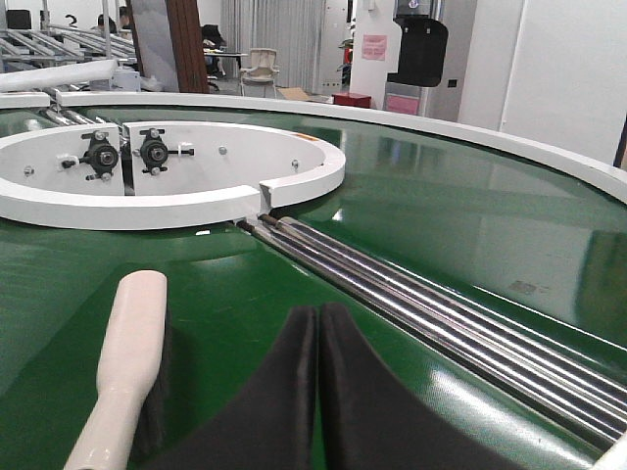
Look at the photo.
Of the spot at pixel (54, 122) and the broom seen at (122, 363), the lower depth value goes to the broom seen at (122, 363).
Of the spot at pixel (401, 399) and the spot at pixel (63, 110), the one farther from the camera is the spot at pixel (63, 110).
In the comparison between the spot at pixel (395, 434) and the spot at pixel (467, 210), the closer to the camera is the spot at pixel (395, 434).
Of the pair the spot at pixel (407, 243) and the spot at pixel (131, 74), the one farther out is the spot at pixel (131, 74).
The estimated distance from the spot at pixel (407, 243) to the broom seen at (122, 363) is 0.44 metres.
